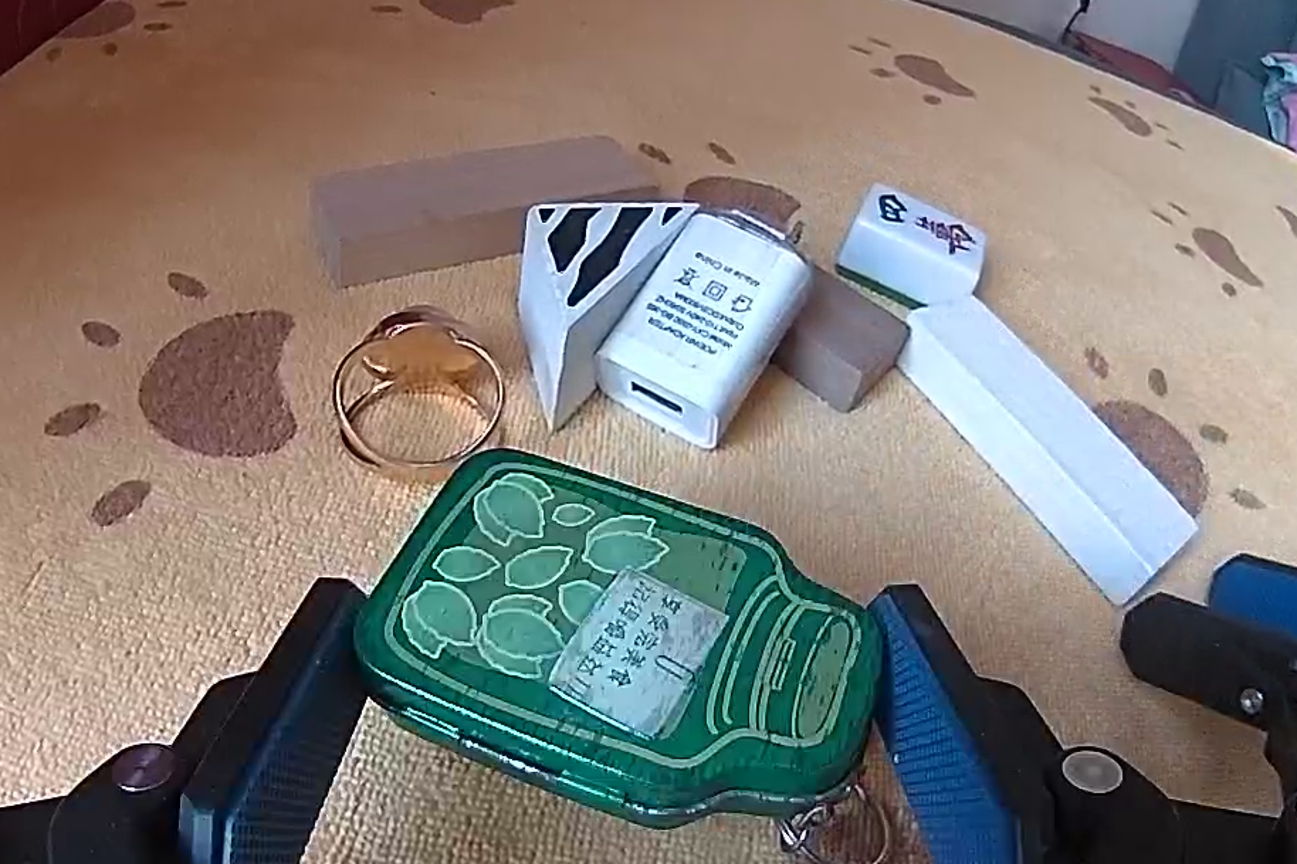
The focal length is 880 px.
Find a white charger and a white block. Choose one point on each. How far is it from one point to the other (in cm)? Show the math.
White charger: pixel (710, 314), depth ≈ 17.8 cm
White block: pixel (1080, 480), depth ≈ 17.8 cm
Difference across the image ≈ 9.4 cm
Depth difference = 17.8 − 17.8 = 0.0 cm
Straight-line distance = √(difference across the image² + depth difference²) = √(9.4² + 0.0²) = 9.4 cm
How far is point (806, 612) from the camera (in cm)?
10.8
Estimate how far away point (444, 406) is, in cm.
17.9
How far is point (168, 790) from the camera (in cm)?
7.0
